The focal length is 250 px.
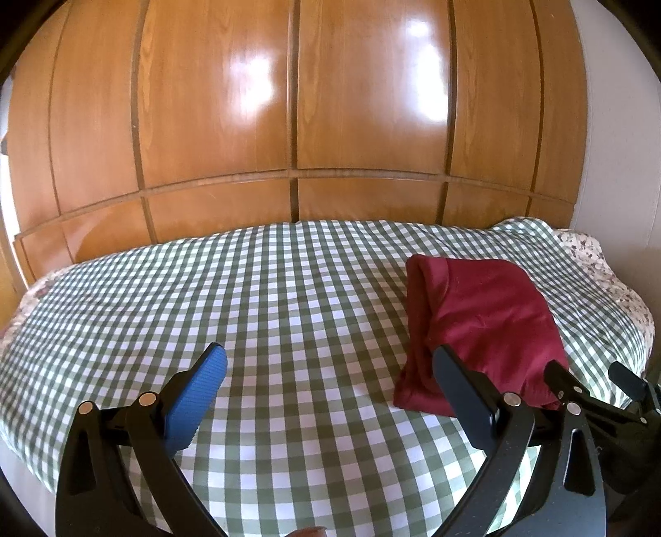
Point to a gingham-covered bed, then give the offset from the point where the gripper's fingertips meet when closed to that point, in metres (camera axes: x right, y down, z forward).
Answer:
(288,298), offset (-0.059, -0.003, 0.244)

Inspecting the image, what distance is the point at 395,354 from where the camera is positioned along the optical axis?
0.933ft

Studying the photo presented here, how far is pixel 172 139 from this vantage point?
43.9 cm

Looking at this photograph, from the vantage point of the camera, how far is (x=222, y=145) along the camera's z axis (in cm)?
47.7

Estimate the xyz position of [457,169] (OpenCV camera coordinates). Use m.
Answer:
(0.347, -0.289, 0.576)

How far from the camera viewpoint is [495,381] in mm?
175

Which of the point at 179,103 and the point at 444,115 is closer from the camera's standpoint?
the point at 179,103

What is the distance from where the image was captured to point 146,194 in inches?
19.39

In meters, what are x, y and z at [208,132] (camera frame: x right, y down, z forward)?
(-0.268, -0.322, 0.454)

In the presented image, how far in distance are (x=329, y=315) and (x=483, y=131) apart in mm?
642

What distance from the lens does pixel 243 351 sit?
28.8 centimetres

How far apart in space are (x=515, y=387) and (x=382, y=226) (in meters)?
0.463

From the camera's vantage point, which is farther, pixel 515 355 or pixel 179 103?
pixel 179 103

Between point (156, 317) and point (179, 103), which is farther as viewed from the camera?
point (179, 103)

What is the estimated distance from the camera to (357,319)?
0.335 m

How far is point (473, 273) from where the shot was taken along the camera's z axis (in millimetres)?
308

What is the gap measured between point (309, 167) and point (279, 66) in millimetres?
252

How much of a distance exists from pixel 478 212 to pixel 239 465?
806 mm
